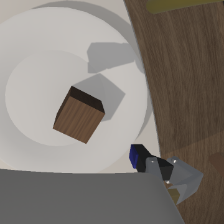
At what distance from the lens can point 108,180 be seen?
0.225 ft

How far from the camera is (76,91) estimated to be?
7.66 inches

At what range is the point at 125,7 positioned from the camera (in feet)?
0.61

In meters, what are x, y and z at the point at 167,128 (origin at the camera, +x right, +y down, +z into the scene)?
(0.378, 0.111, 1.292)

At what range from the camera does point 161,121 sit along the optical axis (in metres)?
1.26

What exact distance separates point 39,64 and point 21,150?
108mm

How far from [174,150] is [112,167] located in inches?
48.46

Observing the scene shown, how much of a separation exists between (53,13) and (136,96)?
120mm

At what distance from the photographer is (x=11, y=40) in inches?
6.56

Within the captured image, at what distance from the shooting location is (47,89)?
0.20 m

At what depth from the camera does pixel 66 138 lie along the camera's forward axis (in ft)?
0.75

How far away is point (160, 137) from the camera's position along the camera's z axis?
1313 millimetres

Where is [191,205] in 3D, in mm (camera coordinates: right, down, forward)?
(838, 916, 1705)

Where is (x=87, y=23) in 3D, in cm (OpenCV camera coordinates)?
(-2.1, -8.4, 17.0)

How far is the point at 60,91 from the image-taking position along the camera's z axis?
0.672 feet
